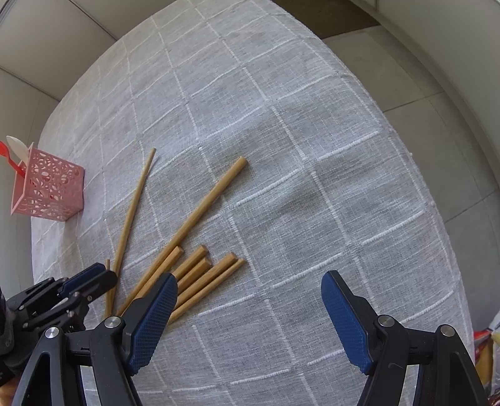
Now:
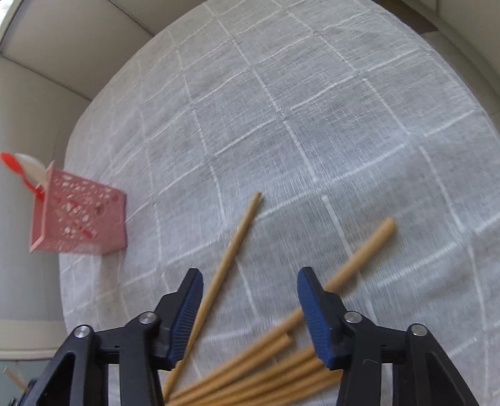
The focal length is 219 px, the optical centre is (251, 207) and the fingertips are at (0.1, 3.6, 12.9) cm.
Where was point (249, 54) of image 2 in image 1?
[173, 59]
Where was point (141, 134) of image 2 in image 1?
[97, 124]
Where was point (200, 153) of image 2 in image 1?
[134, 133]
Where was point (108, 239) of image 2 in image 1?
[70, 203]
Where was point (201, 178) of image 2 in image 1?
[133, 149]
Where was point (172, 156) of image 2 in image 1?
[116, 138]
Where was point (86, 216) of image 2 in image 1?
[55, 186]
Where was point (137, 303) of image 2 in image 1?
[88, 248]
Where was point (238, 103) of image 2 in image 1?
[160, 96]
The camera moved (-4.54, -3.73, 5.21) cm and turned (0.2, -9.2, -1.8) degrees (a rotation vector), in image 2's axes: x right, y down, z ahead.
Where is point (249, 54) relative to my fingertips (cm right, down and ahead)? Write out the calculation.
Same point in image 1: (173, 59)
Lens distortion: too large to triangulate
Depth: about 13.9 cm
Right of the camera: about -0.2 cm
Down from the camera: about -11.8 cm
From the fingertips = (right, down, depth) - fingertips = (-0.2, -11.8, 13.9) - (0.1, 3.6, 12.9) = (-0.3, -15.4, 1.0) cm
Between the fingers? no
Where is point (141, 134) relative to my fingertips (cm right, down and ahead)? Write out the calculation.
Same point in image 1: (97, 124)
Lens distortion: too large to triangulate
Depth: about 18.2 cm
Right of the camera: about -10.6 cm
Down from the camera: about -7.0 cm
From the fingertips = (right, down, depth) - fingertips = (-10.6, -7.0, 18.2) - (0.1, 3.6, 12.9) = (-10.7, -10.6, 5.3) cm
Between the fingers? no
